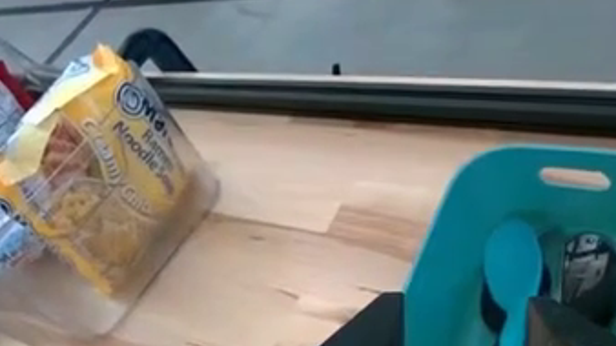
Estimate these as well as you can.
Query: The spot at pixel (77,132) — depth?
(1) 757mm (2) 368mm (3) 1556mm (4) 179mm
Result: 2
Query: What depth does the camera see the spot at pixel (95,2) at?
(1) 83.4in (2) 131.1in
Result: 2
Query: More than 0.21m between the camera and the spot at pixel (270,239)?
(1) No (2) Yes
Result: 2
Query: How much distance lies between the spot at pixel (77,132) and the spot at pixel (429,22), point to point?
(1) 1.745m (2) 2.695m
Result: 1
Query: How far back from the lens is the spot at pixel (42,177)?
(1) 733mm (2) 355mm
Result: 2
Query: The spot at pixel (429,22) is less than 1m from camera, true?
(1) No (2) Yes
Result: 1
